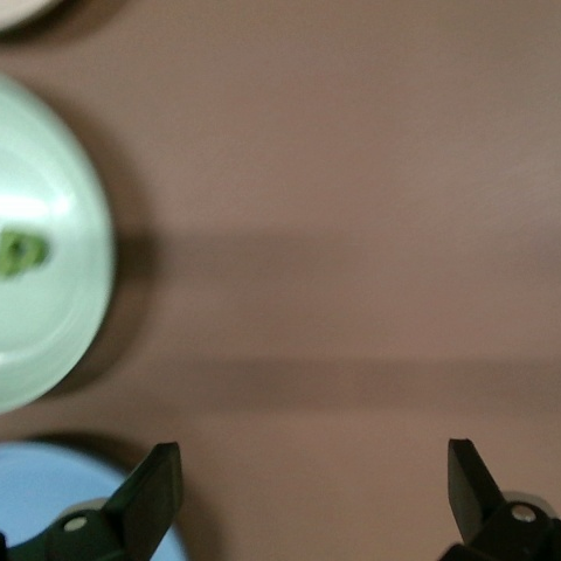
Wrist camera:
In the left-right direction, the blue plate seen at x=25, y=484 is displaced from the claw by 194 mm to the left.
The blue plate seen at x=25, y=484 lies ahead of the gripper tips, along the gripper axis, by 117 mm.
The TCP, moving up or down in the tool frame to center on the blue plate seen at x=25, y=484, needs to go 84 mm down.
